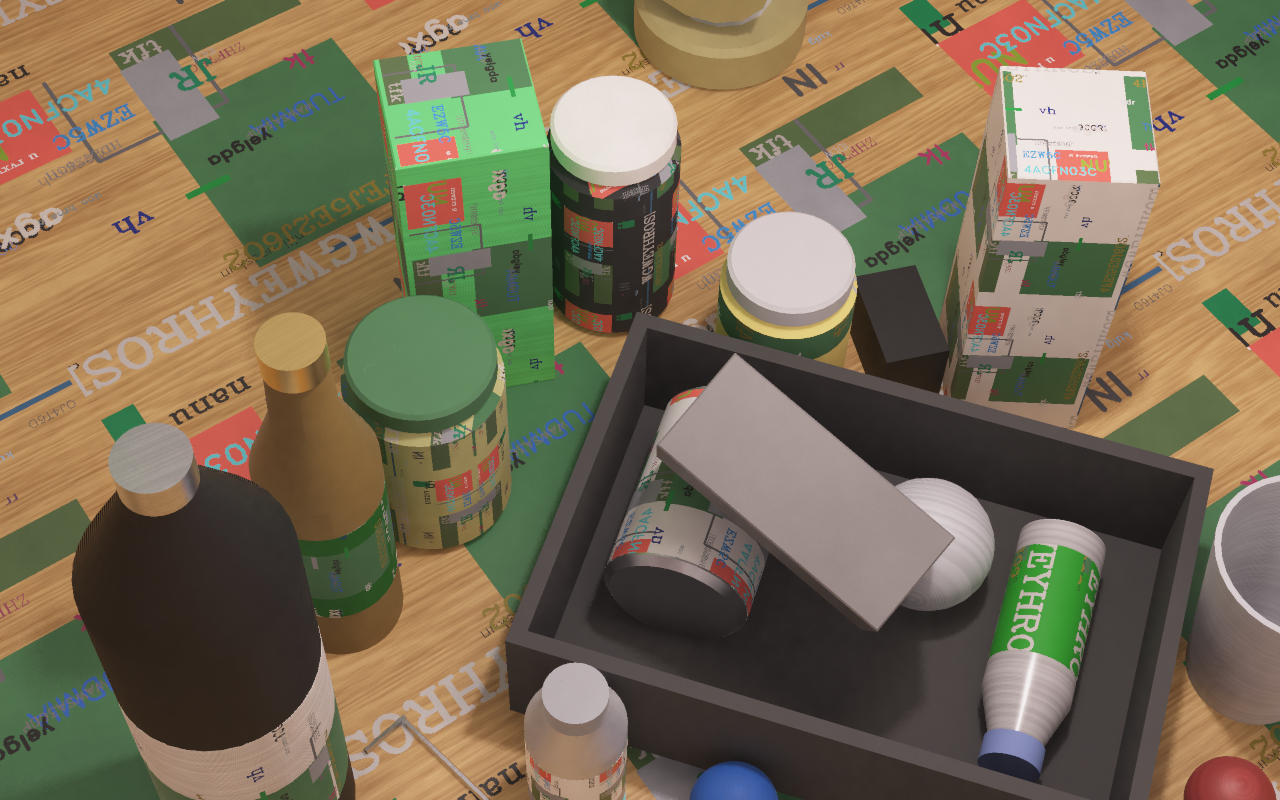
| closer to camera (the bottle at column 209, row 630 vs the jar at column 433, row 416) | the bottle |
| real distance the box at column 473, row 192 to the bottle at column 209, row 630 | 0.295 meters |
| the spot at pixel column 559, row 123 camera depth | 1.058 meters |
| the box at column 473, row 192 camera depth | 0.996 meters |
| distance between the jar at column 433, row 416 and the spot at pixel column 1128, row 487 | 0.353 meters |
| depth at the spot at pixel column 770, row 472 | 0.944 meters |
| distance camera to the spot at pixel column 944, row 377 | 1.141 meters |
